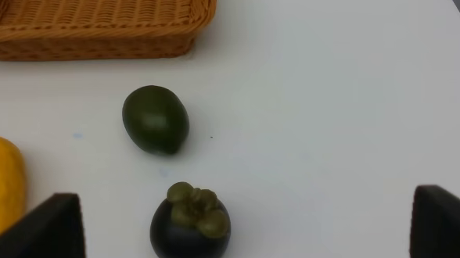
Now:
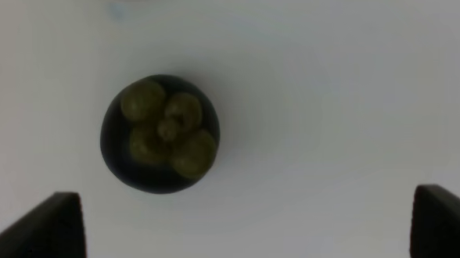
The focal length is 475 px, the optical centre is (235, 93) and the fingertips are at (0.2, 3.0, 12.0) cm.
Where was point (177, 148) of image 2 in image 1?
[201, 219]
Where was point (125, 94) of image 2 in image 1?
[170, 189]
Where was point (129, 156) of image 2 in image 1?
[169, 230]
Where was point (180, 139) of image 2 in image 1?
[204, 213]
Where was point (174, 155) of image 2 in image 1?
[199, 222]
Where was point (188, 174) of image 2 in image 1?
[209, 234]
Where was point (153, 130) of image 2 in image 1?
[186, 206]
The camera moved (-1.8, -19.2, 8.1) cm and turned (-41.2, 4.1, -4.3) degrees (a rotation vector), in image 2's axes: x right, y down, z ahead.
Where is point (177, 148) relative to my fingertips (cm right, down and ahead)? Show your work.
In image 1: (201, 219)
Lens distortion: small
With the camera's turn undone = (201, 219) rotated by (41.2, -4.1, 4.3) degrees = (165, -147)
Shift in y = -147 − 148 = -295 px
Pixels from centre = -147 − 93 = -240 px
Depth = (focal length × move down − pixels from centre × move ahead) ÷ shift = (475 × (-19.2) − (-240) × 8.1) ÷ (-295) = (-9120 − (-1944)) ÷ (-295) = -7176 ÷ (-295) = 24.3 cm
Right of the camera = (x − centre x) × depth ÷ focal length = (177 − 235) × 24.3 ÷ 475 = -3.0 cm
Down from the camera = (y − centre y) × depth ÷ focal length = (148 − 93) × 24.3 ÷ 475 = 2.8 cm
From the fingertips = (right, down, depth) − fingertips = (-3.0, 2.8, 24.3) − (0.2, 3.0, 12.0) = (-3.2, -0.2, 12.3) cm
Would the fingertips close on that exact spot? no
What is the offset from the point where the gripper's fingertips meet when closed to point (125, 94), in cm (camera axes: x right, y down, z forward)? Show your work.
In image 1: (170, 189)
Lens distortion: small
With the camera's turn undone = (170, 189) rotated by (41.2, -4.1, 4.3) degrees = (129, -188)
Shift in y = -188 − 94 = -282 px
Pixels from centre = -188 − 93 = -281 px
Depth = (focal length × move down − pixels from centre × move ahead) ÷ shift = (475 × (-19.2) − (-281) × 8.1) ÷ (-282) = (-9120 − (-2276.1)) ÷ (-282) = -6843.9 ÷ (-282) = 24.3 cm
Right of the camera = (x − centre x) × depth ÷ focal length = (125 − 235) × 24.3 ÷ 475 = -5.6 cm
Down from the camera = (y − centre y) × depth ÷ focal length = (94 − 93) × 24.3 ÷ 475 = 0.1 cm
From the fingertips = (right, down, depth) − fingertips = (-5.6, 0.1, 24.3) − (0.2, 3.0, 12.0) = (-5.8, -2.9, 12.3) cm
Would the fingertips close on that exact spot? no
